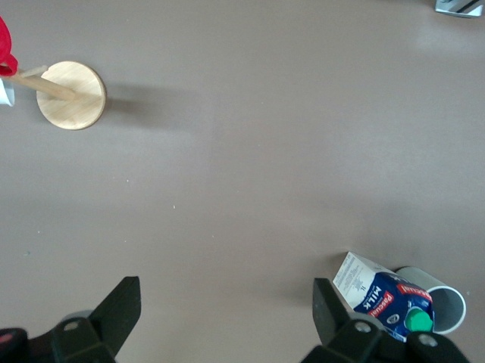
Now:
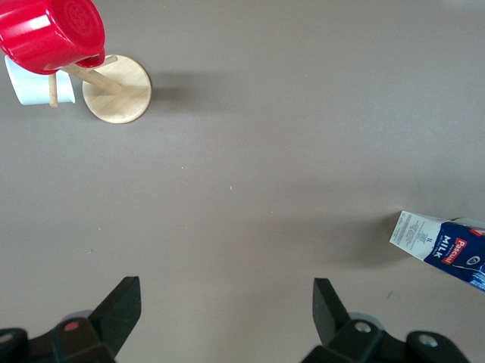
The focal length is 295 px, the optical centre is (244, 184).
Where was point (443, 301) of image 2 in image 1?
hidden
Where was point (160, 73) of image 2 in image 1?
[116, 84]
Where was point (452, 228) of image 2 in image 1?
[384, 280]
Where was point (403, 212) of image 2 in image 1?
[349, 253]
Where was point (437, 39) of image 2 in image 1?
[400, 81]
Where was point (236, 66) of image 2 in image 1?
[192, 86]
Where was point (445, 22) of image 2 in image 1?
[409, 65]
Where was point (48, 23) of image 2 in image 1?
out of view
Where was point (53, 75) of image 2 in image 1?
out of view
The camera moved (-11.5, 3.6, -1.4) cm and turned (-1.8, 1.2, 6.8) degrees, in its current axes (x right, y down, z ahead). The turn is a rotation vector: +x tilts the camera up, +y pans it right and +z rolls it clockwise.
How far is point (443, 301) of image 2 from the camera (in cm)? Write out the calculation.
Match in image 1: hidden, so can't triangulate
Estimated depth: about 62.1 cm
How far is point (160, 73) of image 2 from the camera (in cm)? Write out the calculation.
Match in image 1: (116, 84)
Lens distortion: small
Corrected for the turn = (116, 84) rotated by (1.8, -1.2, -6.8) degrees = (95, 89)
Disparity in x = 95 - 160 = -65 px
Pixels from centre = 95 - 244 = -149 px
Depth = (focal length * move right - pixels from centre * move ahead) / disparity = (295 * (-11.5) - (-149) * (-1.4)) / (-65) = (-3392.5 - 208.6) / (-65) = -3601.1 / (-65) = 55.4 cm
